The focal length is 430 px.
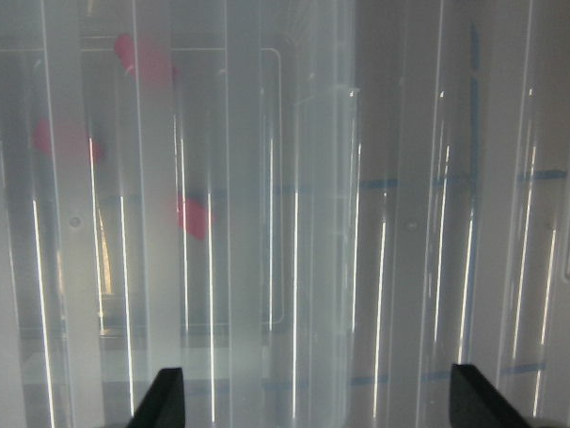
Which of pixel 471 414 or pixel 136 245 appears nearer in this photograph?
pixel 471 414

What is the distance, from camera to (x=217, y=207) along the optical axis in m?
0.31

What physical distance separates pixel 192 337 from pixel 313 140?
169mm

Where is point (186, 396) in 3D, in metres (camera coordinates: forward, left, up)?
(0.329, 0.074, -0.138)

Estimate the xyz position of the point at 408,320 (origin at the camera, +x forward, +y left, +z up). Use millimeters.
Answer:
(329, -94, -81)

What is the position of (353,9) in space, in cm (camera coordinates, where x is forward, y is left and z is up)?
(29.3, -4.6, 13.8)

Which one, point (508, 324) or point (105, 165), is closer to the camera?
point (105, 165)

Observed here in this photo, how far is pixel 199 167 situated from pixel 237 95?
0.06 metres

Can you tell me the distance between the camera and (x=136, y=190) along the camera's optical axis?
304 millimetres

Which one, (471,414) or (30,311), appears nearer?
(471,414)

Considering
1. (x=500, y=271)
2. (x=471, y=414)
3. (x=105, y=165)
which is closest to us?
(x=471, y=414)

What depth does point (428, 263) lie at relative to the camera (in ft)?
1.06

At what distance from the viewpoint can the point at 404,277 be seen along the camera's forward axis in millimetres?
324

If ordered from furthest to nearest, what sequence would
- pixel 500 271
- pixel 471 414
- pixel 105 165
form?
pixel 500 271, pixel 105 165, pixel 471 414

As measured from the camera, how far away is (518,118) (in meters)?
0.31

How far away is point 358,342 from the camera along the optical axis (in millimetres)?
331

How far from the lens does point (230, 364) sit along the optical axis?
0.33 metres

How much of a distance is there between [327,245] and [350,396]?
0.398ft

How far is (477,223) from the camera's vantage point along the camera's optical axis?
319mm

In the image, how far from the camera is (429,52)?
0.30 meters

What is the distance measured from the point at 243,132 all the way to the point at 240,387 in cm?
19.1

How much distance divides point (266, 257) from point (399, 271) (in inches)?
3.90

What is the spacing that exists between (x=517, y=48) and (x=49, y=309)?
38.0 cm
